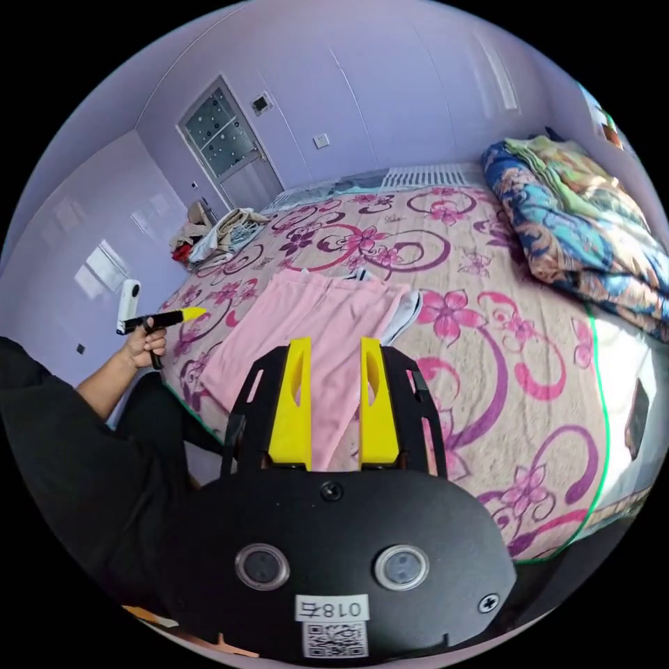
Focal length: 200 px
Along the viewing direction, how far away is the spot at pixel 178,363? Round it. 0.52 m
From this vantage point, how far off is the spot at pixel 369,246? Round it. 0.52 m
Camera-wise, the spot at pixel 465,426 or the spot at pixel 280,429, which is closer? The spot at pixel 280,429
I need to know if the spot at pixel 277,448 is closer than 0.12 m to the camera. Yep
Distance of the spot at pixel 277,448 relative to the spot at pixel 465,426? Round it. 0.26 m
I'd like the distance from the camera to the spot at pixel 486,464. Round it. 0.18 m
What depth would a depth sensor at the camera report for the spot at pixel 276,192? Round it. 1.61 m
